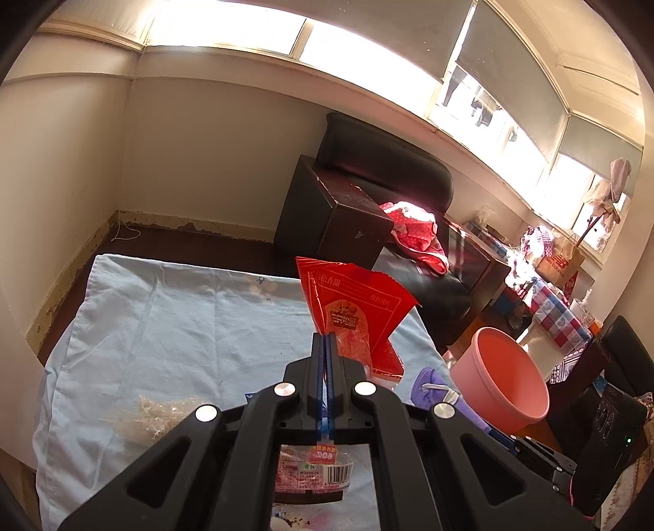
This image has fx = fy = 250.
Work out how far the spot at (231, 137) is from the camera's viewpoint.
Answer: 100.4 cm.
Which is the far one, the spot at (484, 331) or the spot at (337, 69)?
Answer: The spot at (337, 69).
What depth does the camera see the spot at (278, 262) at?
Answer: 121.2 cm.
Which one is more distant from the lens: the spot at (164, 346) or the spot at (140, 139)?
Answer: The spot at (140, 139).
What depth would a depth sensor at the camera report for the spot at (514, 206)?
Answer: 171.9 cm.
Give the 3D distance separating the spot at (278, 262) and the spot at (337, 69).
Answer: 104.8 cm.
